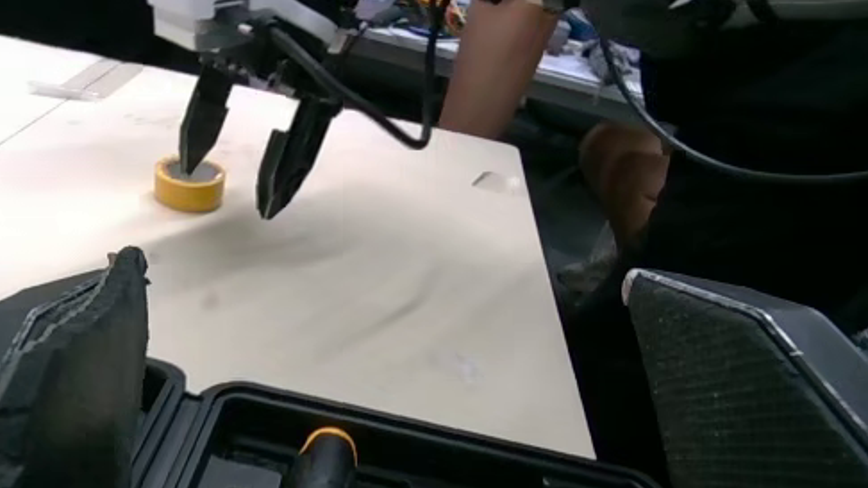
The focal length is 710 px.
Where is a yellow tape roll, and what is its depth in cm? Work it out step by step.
Pixel: (193, 193)
Edge pixels: (156, 182), (222, 189)
Apparent size = √((222 − 156)² + (189 − 182)²) = 66 px
Real size ≈ 4.3 cm
Depth = focal length × real size ÷ apparent size = 710 × 4.3 ÷ 66 = 46.3 cm
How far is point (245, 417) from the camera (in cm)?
27.9
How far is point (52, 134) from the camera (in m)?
0.542
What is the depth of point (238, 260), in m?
0.436
